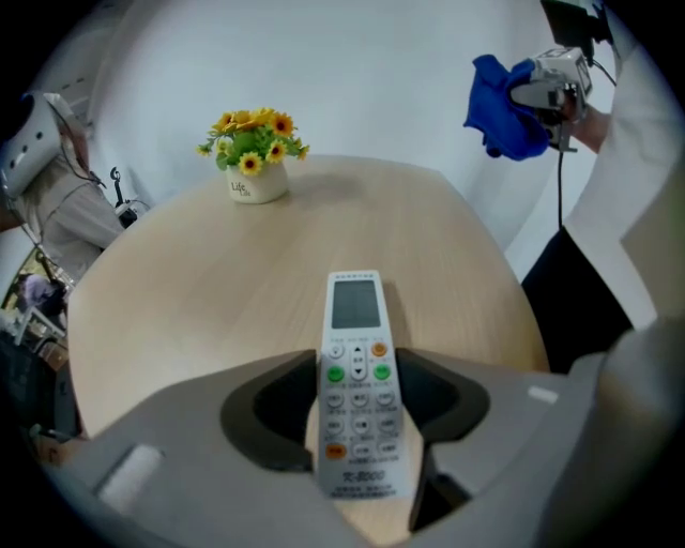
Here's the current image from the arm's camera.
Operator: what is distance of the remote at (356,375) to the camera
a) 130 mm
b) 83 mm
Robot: b
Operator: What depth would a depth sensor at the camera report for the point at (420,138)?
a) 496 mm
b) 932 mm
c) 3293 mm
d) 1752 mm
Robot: a
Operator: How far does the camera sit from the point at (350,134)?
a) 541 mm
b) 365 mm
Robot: a
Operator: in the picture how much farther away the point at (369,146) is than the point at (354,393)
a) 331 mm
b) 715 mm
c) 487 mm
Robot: c
